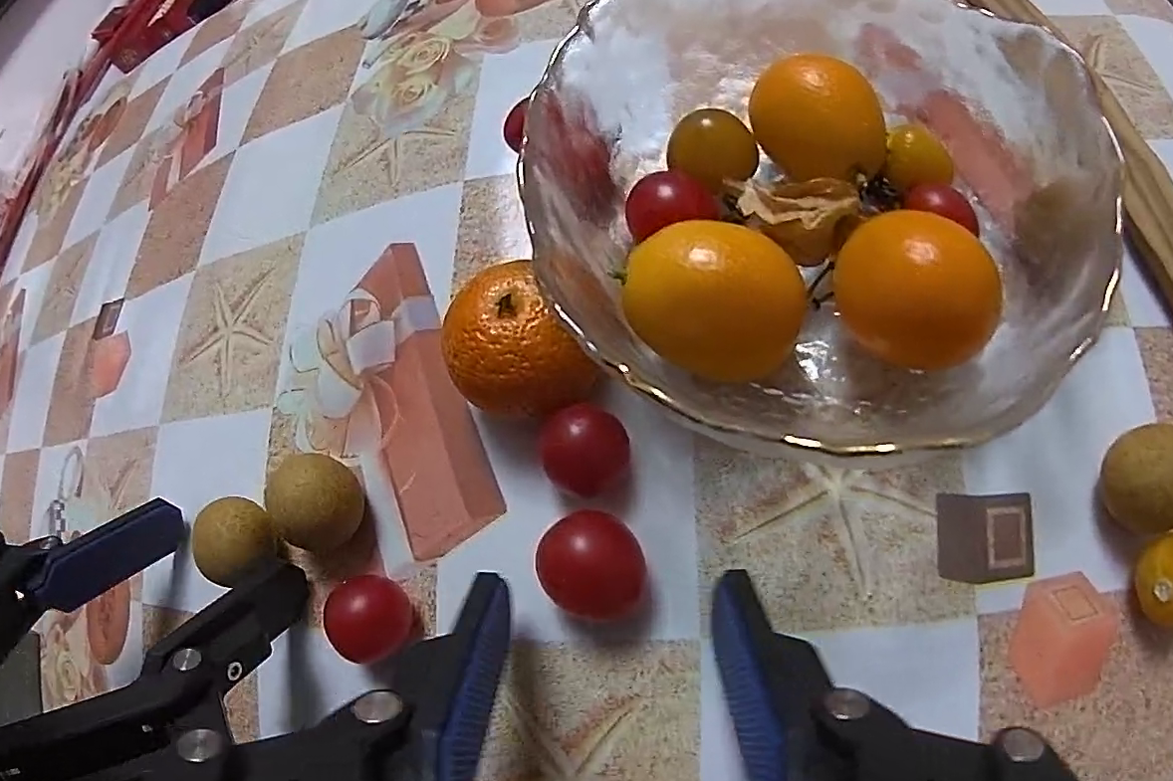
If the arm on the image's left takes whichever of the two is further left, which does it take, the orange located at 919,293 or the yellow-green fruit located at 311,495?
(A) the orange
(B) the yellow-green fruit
(B)
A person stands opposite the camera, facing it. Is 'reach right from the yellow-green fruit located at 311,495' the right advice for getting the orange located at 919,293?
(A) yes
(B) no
(B)
